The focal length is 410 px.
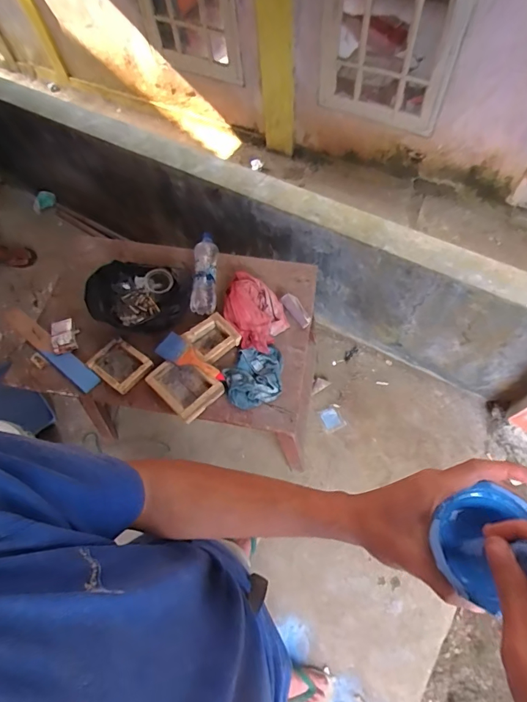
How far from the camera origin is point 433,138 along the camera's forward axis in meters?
2.27

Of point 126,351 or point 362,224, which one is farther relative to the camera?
point 362,224

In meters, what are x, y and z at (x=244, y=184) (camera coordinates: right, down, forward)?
(-0.058, -0.521, 1.275)

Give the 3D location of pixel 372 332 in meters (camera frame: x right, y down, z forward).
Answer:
(0.402, -0.071, 1.504)

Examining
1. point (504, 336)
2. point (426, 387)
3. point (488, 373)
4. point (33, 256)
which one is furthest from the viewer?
point (33, 256)

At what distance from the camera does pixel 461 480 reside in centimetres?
33.9

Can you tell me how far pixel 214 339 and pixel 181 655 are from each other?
0.77m

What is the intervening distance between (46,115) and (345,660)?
1.94 metres

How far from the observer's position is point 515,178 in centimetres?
221.2

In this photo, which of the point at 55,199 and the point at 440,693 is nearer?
the point at 440,693

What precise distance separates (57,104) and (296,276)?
1033 mm

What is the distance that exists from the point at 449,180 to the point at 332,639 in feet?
7.84

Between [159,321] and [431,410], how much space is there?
3.359ft

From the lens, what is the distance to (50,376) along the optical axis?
3.294ft

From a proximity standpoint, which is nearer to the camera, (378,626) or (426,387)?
(378,626)

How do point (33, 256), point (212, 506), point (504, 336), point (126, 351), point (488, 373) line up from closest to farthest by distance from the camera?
1. point (212, 506)
2. point (126, 351)
3. point (504, 336)
4. point (488, 373)
5. point (33, 256)

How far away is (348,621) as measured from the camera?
4.038 ft

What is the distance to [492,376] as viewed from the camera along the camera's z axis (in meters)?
1.34

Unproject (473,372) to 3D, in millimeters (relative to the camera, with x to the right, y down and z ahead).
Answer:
(711, 71, 1379)

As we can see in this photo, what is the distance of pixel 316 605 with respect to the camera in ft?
4.11

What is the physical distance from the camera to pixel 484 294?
106.9 cm

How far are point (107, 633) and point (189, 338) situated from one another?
78.7cm

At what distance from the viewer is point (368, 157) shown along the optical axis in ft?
8.38
